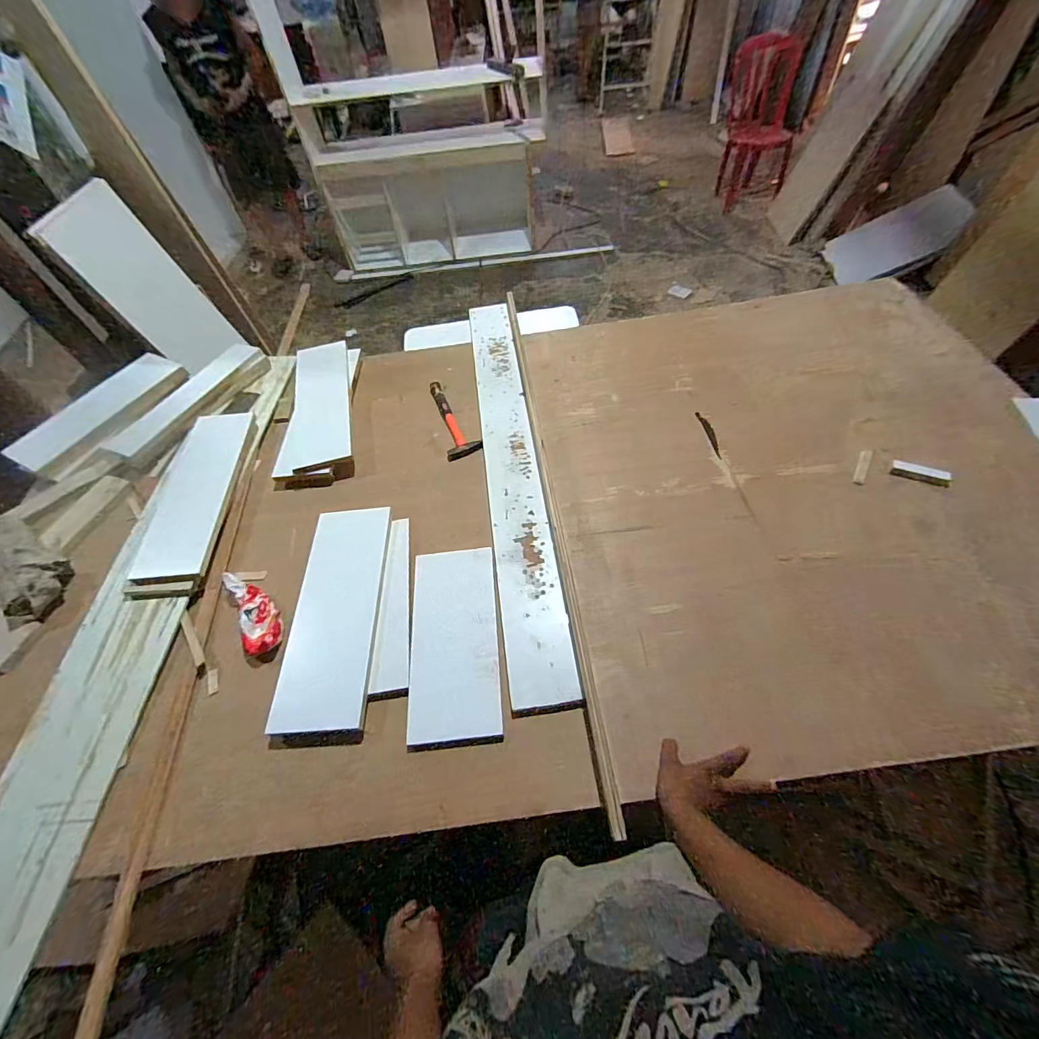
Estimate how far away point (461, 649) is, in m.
0.84
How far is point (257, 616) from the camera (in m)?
0.89
